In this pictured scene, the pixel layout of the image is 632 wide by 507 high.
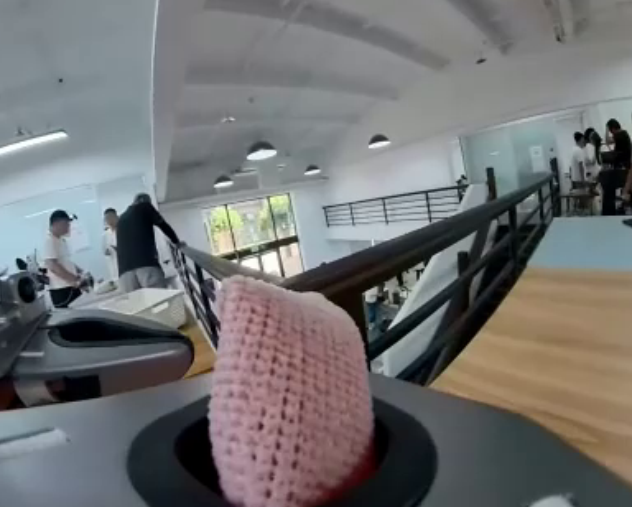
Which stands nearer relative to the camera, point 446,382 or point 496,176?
point 446,382

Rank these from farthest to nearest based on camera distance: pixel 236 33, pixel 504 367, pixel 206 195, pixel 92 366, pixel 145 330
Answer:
1. pixel 206 195
2. pixel 236 33
3. pixel 504 367
4. pixel 145 330
5. pixel 92 366

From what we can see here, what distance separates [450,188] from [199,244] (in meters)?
6.33

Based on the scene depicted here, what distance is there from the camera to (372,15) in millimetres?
2729

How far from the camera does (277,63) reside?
11.111ft

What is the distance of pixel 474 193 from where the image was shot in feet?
13.88

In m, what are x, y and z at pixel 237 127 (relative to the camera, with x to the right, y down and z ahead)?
(-1.649, -2.702, 4.761)

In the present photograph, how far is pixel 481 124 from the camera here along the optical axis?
4.32 metres

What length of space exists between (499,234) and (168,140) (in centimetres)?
570.0

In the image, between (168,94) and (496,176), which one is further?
(496,176)

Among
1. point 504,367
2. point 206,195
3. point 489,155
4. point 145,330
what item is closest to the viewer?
point 145,330

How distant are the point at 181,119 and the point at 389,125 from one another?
16.002 feet

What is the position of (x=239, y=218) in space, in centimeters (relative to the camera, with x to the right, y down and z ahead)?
(-207.5, -95.2, 648.8)

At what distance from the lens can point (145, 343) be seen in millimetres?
127

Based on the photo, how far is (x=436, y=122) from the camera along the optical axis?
5011 millimetres

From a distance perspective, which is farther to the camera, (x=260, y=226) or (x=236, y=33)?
(x=260, y=226)

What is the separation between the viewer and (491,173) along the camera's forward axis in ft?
14.78

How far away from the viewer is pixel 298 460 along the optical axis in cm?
5.6

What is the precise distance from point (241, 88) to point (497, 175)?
5424mm

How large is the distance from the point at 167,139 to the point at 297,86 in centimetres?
292.3

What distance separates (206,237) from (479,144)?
6.94 m

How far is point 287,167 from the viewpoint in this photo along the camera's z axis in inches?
268.92

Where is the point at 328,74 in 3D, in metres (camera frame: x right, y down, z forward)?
(0.298, -3.371, 4.056)
